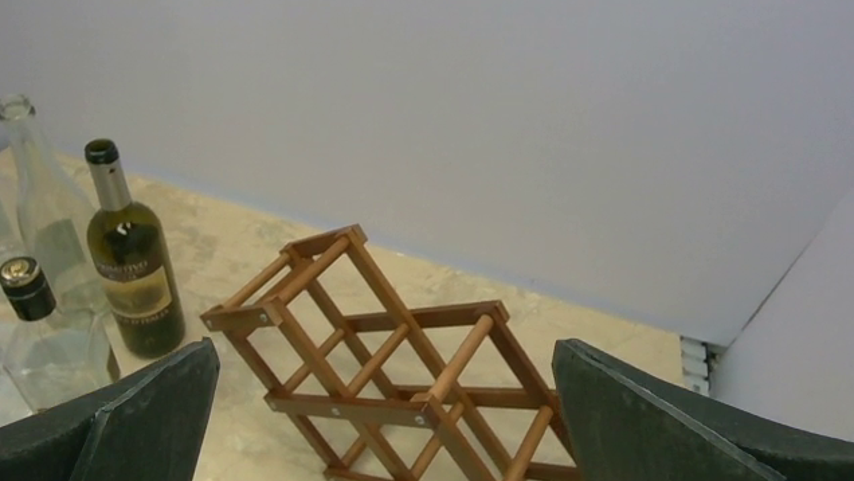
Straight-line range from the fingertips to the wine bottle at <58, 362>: 44.6 cm.
